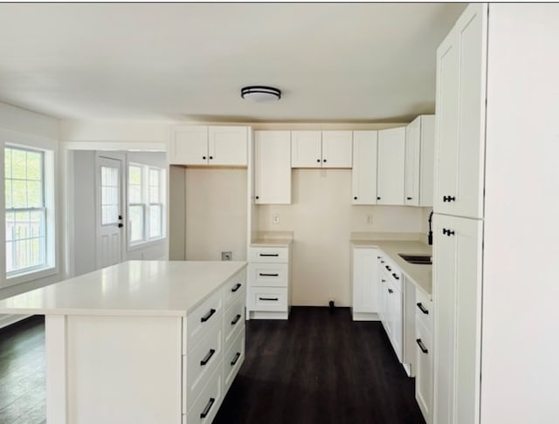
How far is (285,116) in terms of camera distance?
4.25m

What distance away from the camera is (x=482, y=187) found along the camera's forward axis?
1392mm

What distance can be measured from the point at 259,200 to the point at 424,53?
246cm

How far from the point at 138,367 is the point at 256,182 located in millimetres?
2906

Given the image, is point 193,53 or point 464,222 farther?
point 193,53

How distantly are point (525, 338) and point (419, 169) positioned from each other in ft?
8.05

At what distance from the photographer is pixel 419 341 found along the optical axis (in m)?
2.29

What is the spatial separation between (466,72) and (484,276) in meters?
0.84

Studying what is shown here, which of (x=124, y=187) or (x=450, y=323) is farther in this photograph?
(x=124, y=187)

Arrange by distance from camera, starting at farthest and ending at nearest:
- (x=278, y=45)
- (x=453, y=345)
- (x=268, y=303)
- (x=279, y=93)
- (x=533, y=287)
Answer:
(x=268, y=303), (x=279, y=93), (x=278, y=45), (x=453, y=345), (x=533, y=287)

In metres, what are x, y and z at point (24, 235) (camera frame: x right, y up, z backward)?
(-2.95, -0.28, -4.25)

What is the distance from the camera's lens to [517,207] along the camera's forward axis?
1.38m

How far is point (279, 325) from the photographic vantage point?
4.00m

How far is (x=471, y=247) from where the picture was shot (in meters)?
1.48

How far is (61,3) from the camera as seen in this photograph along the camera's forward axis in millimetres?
1824

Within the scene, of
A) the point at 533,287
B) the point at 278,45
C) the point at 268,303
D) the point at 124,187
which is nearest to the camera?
the point at 533,287

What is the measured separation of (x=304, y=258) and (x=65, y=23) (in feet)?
11.4

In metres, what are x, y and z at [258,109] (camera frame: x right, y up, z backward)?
(-0.23, 1.10, -3.94)

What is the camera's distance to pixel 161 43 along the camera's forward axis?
2266 millimetres

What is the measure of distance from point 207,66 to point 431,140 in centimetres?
212

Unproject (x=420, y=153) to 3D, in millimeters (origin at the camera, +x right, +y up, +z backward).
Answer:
(1385, 570, -3604)

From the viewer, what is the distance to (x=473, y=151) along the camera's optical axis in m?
1.45

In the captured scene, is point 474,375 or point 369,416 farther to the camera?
point 369,416
